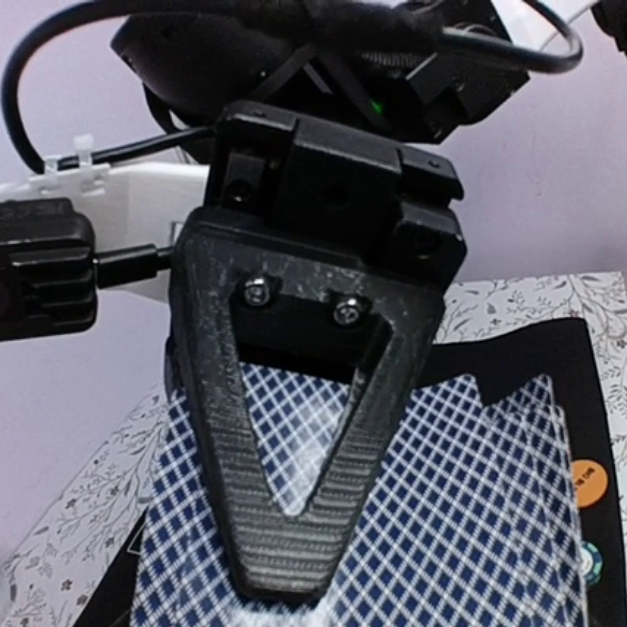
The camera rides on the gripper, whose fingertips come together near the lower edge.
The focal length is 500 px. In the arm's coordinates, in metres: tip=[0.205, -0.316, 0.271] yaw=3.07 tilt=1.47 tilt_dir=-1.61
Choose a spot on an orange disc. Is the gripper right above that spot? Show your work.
Orange disc: at (591, 480)
Going straight down, the gripper lands at: (355, 599)
Offset right in the image ≈ 0.133 m
Offset up in the image ≈ 0.215 m
Image right, in the arm's axes = (cos(yaw), sin(yaw)) = (cos(3.07), sin(3.07)) = (-0.997, 0.072)
Image up, in the arm's axes = (-sin(yaw), cos(yaw)) = (-0.072, -0.997)
Move = offset right × image right + offset up × image up = 0.133 × (-0.997, 0.072) + 0.215 × (-0.072, -0.997) = (-0.148, -0.205) m
Goal = tip + move = (0.205, -0.316) + (-0.148, -0.205) = (0.057, -0.521) m
Length of the move = √((-0.148)² + (-0.205)²) = 0.253 m
Lined up (within 0.02 m)? 0.253 ≥ 0.02, so no
